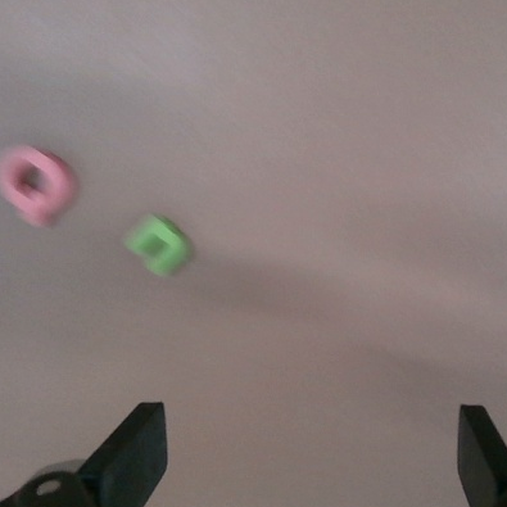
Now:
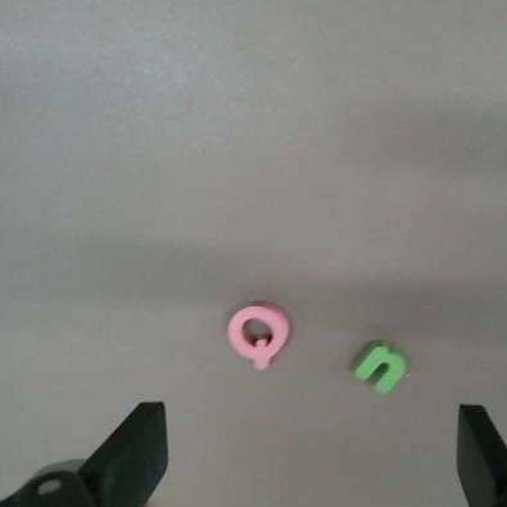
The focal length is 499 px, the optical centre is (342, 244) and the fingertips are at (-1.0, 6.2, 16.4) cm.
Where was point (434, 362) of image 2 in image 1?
[217, 253]
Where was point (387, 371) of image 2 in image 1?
[165, 251]
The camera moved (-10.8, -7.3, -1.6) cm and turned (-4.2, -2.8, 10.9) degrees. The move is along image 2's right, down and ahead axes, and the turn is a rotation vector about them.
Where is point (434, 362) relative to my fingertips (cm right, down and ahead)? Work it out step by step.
Same point in image 1: (217, 253)
Lens distortion: small
Without the rotation = (217, 253) rotated by (4.2, 2.8, -10.9) degrees = (243, 238)
Disparity in x = 243 - 434 = -191 px
Pixels from centre = 243 - 342 = -99 px
Depth = (focal length × move right - pixels from centre × move ahead) / disparity = (499 × (-10.8) - (-99) × (-1.6)) / (-191) = (-5389.2 - 158.4) / (-191) = -5547.6 / (-191) = 29.0 cm
Right of the camera = (x - centre x) × depth / focal length = (434 - 342) × 29.0 / 499 = 5.3 cm
Down from the camera = (y - centre y) × depth / focal length = (362 - 244) × 29.0 / 499 = 6.9 cm
Offset = (right, down, depth) - fingertips = (5.3, 6.9, 29.0) - (-1.0, 6.2, 16.4) = (6.3, 0.7, 12.6) cm
Is that point where the fingertips would close? no
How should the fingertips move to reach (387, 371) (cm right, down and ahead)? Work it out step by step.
Same point in image 1: (165, 251)
Lens distortion: small
Without the rotation = (165, 251) rotated by (4.2, 2.8, -10.9) degrees = (193, 245)
Disparity in x = 193 - 387 = -194 px
Pixels from centre = 193 - 342 = -149 px
Depth = (focal length × move right - pixels from centre × move ahead) / disparity = (499 × (-10.8) - (-149) × (-1.6)) / (-194) = (-5389.2 - 238.4) / (-194) = -5627.6 / (-194) = 29.0 cm
Right of the camera = (x - centre x) × depth / focal length = (387 - 342) × 29.0 / 499 = 2.6 cm
Down from the camera = (y - centre y) × depth / focal length = (371 - 244) × 29.0 / 499 = 7.4 cm
Offset = (right, down, depth) - fingertips = (2.6, 7.4, 29.0) - (-1.0, 6.2, 16.4) = (3.6, 1.2, 12.6) cm
Is that point where the fingertips would close? no
